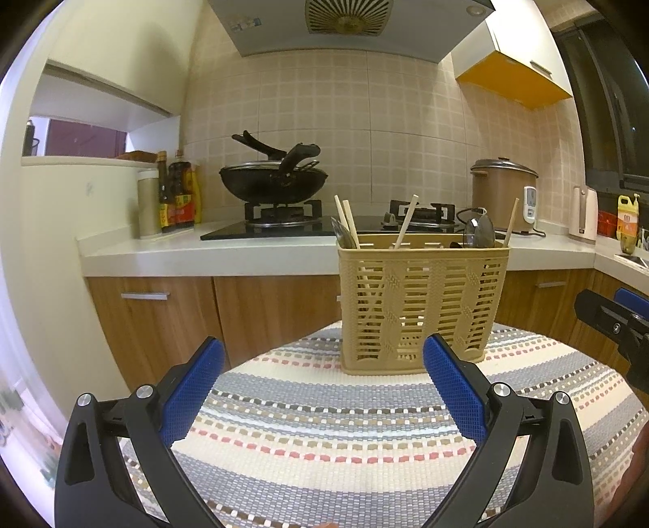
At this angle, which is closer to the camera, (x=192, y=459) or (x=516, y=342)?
(x=192, y=459)

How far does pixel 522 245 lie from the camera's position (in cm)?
43.0

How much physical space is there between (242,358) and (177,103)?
3.381ft

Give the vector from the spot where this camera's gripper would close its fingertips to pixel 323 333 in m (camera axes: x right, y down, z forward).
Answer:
(-0.001, 0.057, 0.219)

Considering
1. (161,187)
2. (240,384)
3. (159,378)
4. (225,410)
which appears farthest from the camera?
(161,187)

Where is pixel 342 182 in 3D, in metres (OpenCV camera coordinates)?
(0.073, -0.337, 0.926)

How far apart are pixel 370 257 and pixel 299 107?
89.4 centimetres

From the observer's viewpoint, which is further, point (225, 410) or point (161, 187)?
point (161, 187)

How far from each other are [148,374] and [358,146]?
3.413ft

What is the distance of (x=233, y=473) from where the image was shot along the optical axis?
0.140m

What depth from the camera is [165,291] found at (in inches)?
16.69

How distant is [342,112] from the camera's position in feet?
2.771

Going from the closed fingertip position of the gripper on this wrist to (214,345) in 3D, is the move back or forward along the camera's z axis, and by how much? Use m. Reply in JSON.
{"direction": "back", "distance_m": 0.031}

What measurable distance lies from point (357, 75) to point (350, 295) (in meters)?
0.999

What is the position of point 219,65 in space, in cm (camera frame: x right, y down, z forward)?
(-46.1, -89.5, 75.2)

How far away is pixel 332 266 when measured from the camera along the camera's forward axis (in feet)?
1.320

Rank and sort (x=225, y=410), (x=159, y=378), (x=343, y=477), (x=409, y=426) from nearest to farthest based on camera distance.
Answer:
(x=343, y=477)
(x=409, y=426)
(x=225, y=410)
(x=159, y=378)

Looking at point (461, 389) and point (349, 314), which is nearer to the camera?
point (461, 389)

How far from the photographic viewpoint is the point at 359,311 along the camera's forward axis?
0.238 metres

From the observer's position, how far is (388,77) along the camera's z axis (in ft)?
2.603

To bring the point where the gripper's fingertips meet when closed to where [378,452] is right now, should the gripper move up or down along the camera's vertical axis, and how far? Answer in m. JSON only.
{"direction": "down", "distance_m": 0.116}

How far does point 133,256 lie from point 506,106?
61.98 inches

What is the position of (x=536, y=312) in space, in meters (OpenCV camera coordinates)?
(0.554, 0.114, 0.470)

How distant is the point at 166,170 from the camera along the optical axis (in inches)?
25.66

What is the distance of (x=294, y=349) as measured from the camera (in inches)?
12.15

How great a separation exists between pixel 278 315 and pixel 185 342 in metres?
0.226

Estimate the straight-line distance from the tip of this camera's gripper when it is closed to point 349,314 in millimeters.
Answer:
115
